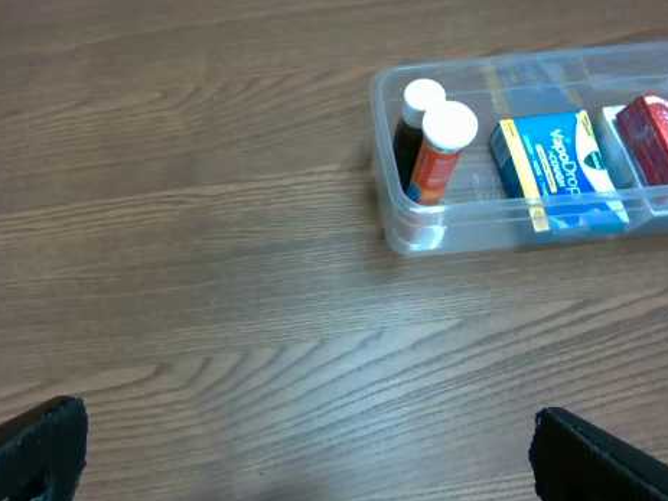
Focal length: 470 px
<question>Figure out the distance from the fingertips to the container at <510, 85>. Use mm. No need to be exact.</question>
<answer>383</answer>
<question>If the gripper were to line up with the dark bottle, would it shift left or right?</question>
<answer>right</answer>
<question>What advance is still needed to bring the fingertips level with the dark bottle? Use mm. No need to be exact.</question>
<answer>280</answer>
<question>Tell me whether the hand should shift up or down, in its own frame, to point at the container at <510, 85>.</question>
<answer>up</answer>
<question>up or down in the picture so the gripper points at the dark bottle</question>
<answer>up</answer>
